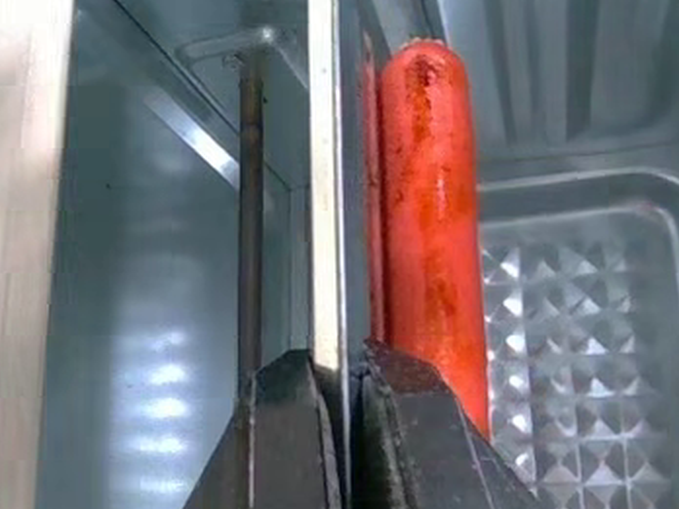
In the depth comparison of point [537, 457] and point [434, 16], the closer one is point [434, 16].
Relative to the camera, point [562, 234] sits at a depth of 0.28 meters.
The image puts the sausage tray at [590, 324] at a depth of 0.27 meters.
Along the camera's viewing axis, point [242, 400] is 0.08 meters out.
The actual distance between point [562, 234] and the sausage tray at [590, 324] is close to 0.03 meters.
The scene depth at point [385, 381] is 0.08 meters.
Seen from the camera, of point [260, 22] and point [633, 277] the further one is point [633, 277].
